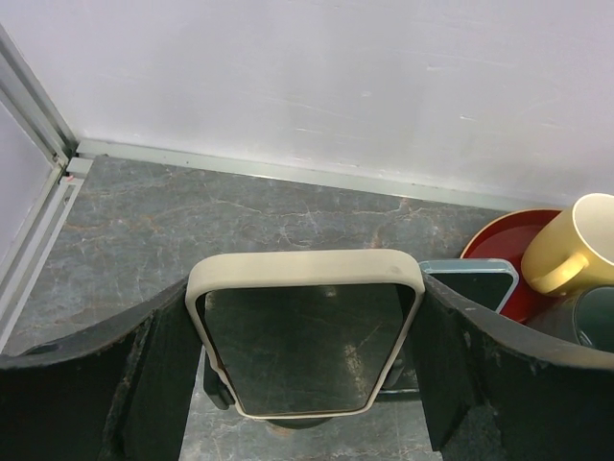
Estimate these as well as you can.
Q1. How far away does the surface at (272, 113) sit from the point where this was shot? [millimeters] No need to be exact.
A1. 408

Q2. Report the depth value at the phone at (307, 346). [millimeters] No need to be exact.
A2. 143

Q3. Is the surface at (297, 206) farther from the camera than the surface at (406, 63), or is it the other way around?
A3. surface at (297, 206)

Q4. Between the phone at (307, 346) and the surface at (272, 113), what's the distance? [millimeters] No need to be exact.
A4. 318

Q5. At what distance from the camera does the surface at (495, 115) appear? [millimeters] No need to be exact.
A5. 384

